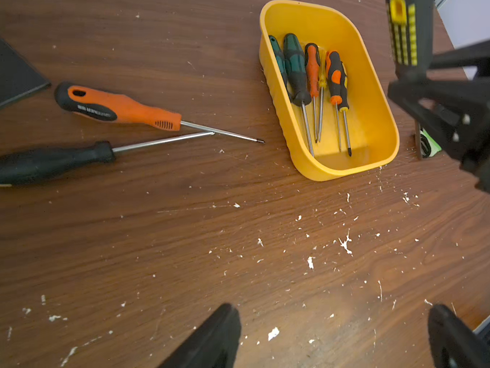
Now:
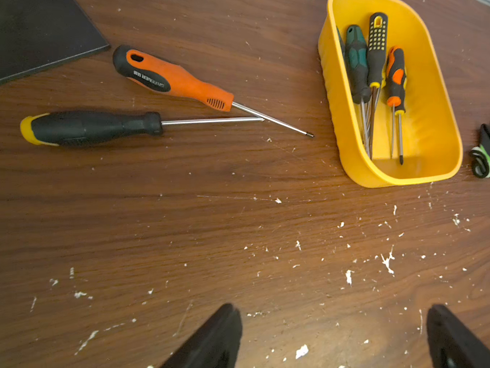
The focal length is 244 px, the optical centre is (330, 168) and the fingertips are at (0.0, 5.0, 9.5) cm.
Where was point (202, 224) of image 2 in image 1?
[166, 237]
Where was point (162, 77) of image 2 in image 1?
[107, 108]
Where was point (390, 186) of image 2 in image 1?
[340, 177]
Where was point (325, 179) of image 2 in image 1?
[279, 179]
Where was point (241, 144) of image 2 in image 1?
[195, 159]
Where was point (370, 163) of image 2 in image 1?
[313, 160]
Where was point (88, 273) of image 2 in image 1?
[60, 297]
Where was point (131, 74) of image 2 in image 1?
[76, 109]
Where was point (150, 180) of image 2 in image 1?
[109, 204]
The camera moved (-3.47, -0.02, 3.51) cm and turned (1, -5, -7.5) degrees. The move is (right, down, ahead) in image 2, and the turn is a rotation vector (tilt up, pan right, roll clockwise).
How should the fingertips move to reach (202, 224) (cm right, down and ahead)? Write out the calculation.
In image 1: (166, 237)
Lens distortion: small
With the camera's turn undone = (166, 237) rotated by (-1, 5, 7.5) degrees = (187, 218)
Parallax in x = 187 - 202 = -15 px
Pixels from centre = 187 - 330 = -143 px
Depth = (focal length · move right - pixels from centre · move ahead) / parallax = (244 · (-3.47) - (-143) · 3.51) / (-15) = (-846.68 - (-501.93)) / (-15) = -344.75 / (-15) = 23.0 cm
Right of the camera ≈ -12.1 cm
Down from the camera ≈ 4.9 cm
From the fingertips = (right, down, depth) - fingertips = (-12.1, 4.9, 23.0) - (0.0, 5.0, 9.5) = (-12.1, -0.1, 13.5) cm
Would the fingertips close on that exact spot? no
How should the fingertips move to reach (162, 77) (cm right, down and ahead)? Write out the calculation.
In image 1: (107, 108)
Lens distortion: small, but non-square pixels can throw off triangulation
Depth ≈ 22.5 cm
Right of the camera ≈ -15.5 cm
Down from the camera ≈ -7.9 cm
From the fingertips = (right, down, depth) - fingertips = (-15.5, -7.9, 22.5) - (0.0, 5.0, 9.5) = (-15.5, -12.9, 13.0) cm
Would the fingertips close on that exact spot? no
